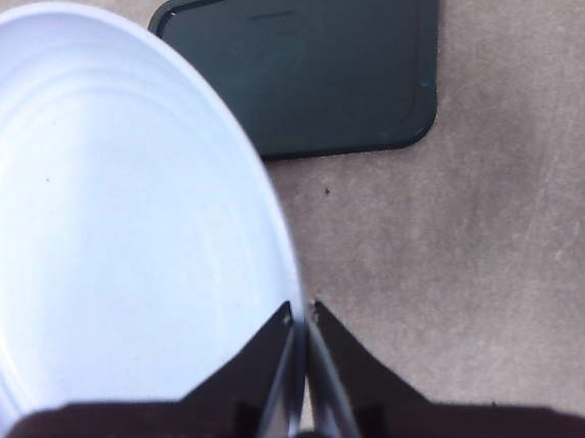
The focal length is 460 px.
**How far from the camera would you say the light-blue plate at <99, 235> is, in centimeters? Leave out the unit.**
18.7

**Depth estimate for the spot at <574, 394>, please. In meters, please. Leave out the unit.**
0.231

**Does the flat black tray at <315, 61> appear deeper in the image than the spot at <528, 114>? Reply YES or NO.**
YES.

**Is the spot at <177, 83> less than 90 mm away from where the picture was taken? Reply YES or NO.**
NO.

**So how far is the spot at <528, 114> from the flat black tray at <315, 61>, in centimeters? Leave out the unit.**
15.5

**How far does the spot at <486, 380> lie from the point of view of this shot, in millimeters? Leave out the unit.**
251

